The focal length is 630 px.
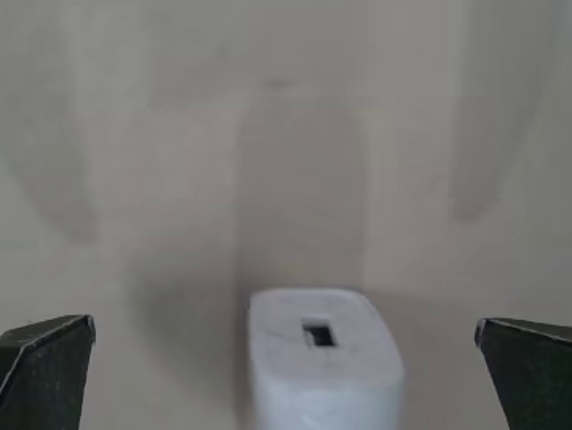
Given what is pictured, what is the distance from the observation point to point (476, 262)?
0.423 ft

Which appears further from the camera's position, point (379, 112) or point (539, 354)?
point (379, 112)

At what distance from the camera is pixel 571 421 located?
8.0 cm

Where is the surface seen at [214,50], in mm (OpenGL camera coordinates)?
(-13, 29, -113)

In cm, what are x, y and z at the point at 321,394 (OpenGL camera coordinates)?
(0.5, -2.7, -9.3)

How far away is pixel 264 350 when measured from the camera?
0.10 m

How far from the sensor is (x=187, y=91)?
11.5 centimetres

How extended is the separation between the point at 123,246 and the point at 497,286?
0.07m

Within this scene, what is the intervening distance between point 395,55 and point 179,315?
64 millimetres

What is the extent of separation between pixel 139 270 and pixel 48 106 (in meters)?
0.04

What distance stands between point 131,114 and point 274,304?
4.3 cm

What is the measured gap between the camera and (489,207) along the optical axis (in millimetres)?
127

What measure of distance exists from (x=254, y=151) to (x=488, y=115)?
4.4cm

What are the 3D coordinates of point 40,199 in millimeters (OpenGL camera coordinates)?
(-46, 3, -117)

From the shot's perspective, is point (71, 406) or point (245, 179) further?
point (245, 179)

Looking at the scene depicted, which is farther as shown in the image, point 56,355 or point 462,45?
point 462,45

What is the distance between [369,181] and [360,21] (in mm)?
29

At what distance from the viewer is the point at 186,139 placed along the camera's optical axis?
0.383ft

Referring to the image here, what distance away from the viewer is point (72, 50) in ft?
0.36

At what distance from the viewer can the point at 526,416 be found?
0.09m

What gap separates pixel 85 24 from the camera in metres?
0.11
